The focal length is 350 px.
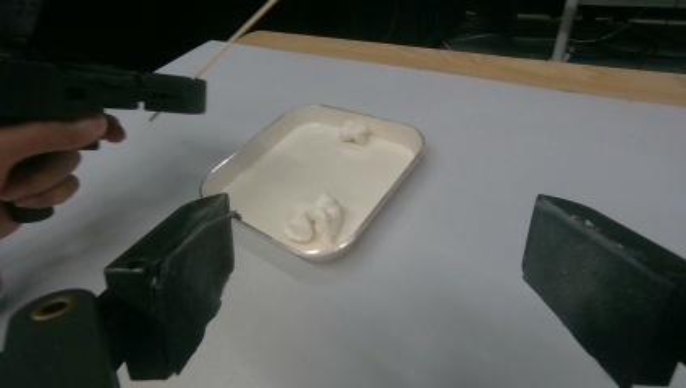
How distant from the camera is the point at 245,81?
467 millimetres

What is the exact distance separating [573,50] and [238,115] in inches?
67.45

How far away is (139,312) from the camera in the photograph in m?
0.06

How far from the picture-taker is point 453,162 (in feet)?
0.94

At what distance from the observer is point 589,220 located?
74mm

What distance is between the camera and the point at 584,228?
0.07 m

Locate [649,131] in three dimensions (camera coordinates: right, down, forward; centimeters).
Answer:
(23.8, -4.8, 27.0)

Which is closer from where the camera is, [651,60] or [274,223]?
[274,223]

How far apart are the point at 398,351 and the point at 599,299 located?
13.6cm

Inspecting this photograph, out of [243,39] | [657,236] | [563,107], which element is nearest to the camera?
[657,236]

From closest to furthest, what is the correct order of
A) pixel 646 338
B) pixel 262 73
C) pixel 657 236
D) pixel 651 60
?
pixel 646 338
pixel 657 236
pixel 262 73
pixel 651 60

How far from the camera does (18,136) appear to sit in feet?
0.67

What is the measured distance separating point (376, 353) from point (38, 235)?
31.8 cm

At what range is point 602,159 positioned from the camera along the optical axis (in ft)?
0.85

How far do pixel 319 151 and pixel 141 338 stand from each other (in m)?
0.27

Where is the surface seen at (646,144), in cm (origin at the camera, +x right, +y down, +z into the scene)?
(22.8, -3.7, 26.2)

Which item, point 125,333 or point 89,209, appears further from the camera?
point 89,209

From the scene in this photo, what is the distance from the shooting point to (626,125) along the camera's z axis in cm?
28.1

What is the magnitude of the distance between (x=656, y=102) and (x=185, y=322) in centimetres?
42.0

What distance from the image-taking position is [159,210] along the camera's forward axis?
30.6cm

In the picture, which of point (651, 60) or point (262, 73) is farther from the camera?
point (651, 60)

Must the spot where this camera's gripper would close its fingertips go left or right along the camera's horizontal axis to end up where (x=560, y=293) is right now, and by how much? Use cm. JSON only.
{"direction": "right", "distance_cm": 4.1}

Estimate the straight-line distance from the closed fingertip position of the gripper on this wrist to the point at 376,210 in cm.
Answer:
12.7

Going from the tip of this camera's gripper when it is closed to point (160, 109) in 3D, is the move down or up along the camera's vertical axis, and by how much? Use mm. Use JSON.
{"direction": "up", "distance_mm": 63}

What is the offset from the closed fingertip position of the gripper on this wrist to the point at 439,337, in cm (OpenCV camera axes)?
(4.4, 7.1, 7.7)

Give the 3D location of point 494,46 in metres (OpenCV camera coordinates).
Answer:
(0.766, -0.745, 1.763)

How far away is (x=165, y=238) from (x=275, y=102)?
363 millimetres
